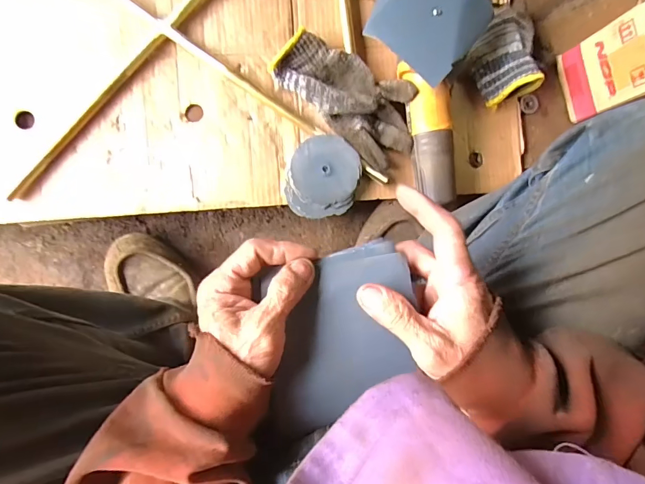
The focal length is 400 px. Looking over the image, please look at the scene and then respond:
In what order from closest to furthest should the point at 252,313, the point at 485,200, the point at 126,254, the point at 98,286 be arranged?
the point at 252,313, the point at 485,200, the point at 126,254, the point at 98,286

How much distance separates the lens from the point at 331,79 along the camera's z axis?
22.03 inches

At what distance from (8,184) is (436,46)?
0.578 metres

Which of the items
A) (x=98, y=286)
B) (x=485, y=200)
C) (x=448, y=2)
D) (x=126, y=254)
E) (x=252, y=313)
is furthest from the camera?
(x=98, y=286)

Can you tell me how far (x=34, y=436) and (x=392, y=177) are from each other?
0.487m

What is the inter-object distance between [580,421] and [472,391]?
0.062 metres

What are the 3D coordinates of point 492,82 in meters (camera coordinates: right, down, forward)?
(0.240, -0.225, 0.568)

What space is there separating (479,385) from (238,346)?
0.534ft

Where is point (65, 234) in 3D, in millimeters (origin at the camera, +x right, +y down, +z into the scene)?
(-371, -10, 581)

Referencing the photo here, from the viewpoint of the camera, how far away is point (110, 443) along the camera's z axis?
26.0 centimetres

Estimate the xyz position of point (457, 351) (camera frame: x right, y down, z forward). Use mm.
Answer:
(90, 73, 269)

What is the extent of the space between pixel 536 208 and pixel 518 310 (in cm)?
8.8

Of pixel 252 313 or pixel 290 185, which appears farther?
pixel 290 185

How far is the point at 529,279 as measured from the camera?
337mm

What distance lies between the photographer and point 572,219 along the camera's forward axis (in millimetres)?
319

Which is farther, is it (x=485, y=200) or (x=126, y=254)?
(x=126, y=254)

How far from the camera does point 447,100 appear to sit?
1.773 ft

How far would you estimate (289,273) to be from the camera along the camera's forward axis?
11.81 inches

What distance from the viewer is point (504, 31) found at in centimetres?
56.0

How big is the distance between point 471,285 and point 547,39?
21.81 inches

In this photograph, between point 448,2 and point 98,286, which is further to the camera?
point 98,286

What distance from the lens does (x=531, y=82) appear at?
0.547 meters

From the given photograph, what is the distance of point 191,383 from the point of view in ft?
0.927
